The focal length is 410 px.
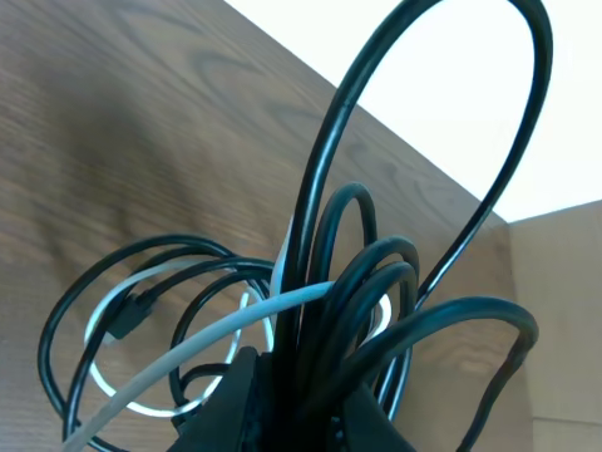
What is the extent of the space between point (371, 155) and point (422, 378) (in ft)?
1.067

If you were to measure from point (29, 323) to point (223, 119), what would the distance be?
256 mm

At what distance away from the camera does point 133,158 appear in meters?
0.346

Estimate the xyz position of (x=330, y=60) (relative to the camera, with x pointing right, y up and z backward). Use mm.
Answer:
(39, 218, -538)

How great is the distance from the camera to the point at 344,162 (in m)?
0.553

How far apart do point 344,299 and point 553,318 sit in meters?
0.886

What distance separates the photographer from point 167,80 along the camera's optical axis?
15.22 inches

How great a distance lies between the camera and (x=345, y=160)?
0.557 metres

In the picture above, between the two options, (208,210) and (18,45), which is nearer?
(18,45)

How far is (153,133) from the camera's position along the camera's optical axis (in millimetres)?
364

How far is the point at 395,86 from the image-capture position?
1.878 feet

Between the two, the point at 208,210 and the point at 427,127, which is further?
the point at 427,127

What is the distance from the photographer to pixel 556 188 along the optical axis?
79.7 cm

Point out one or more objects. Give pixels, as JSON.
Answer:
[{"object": "white cord", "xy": [206, 332]}]

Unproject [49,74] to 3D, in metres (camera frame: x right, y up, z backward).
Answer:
(-0.197, 0.118, -0.313)

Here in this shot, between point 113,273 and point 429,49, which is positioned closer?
point 113,273

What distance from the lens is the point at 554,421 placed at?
0.754 m

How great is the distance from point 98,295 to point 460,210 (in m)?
0.666
